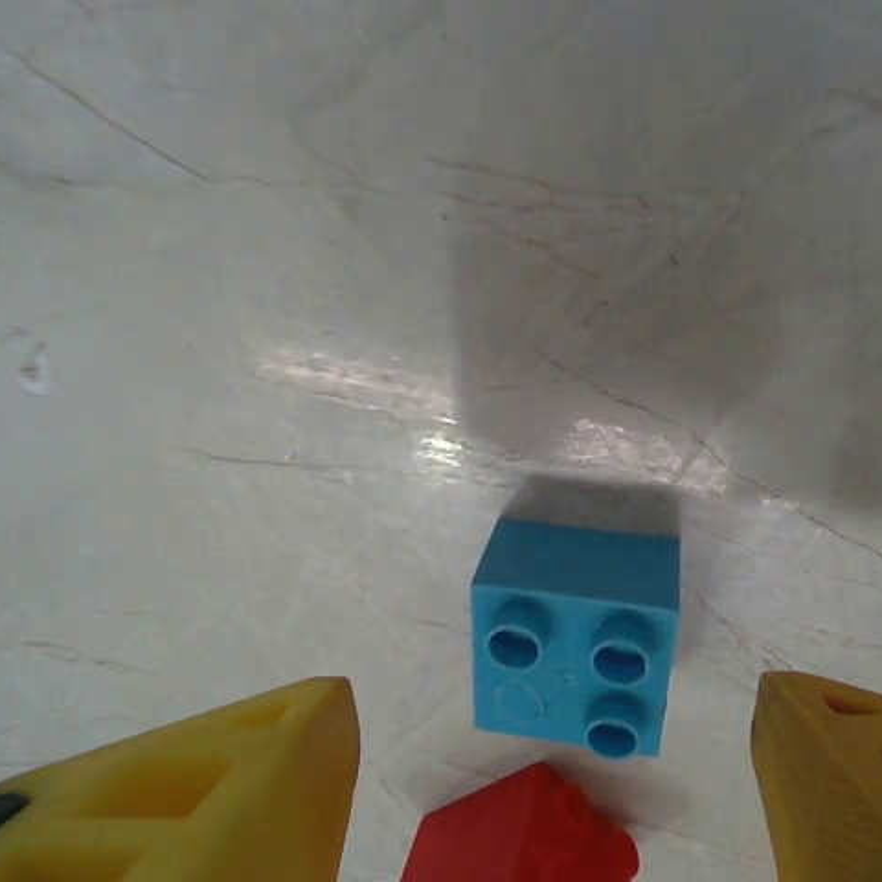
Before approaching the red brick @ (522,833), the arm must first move 1 cm to the left and 6 cm down.
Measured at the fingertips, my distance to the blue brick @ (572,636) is 2 cm.
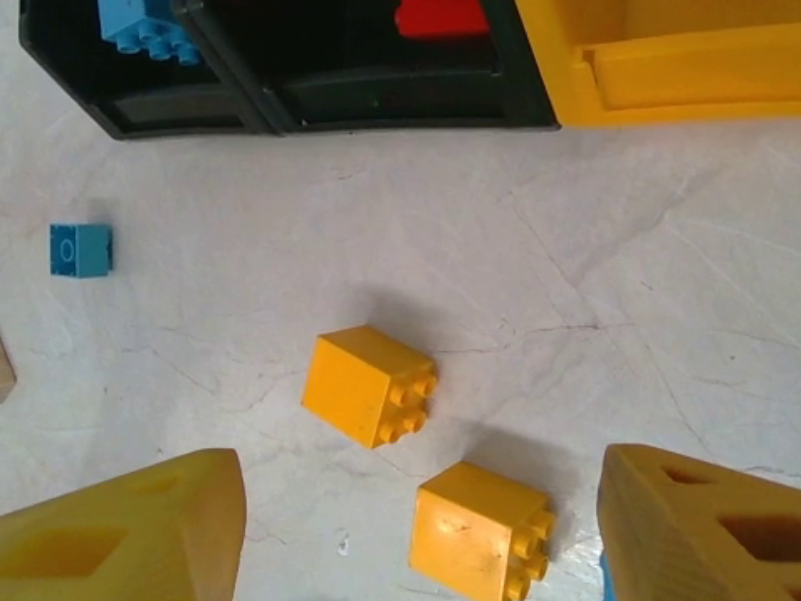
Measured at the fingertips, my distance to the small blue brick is 35 cm.
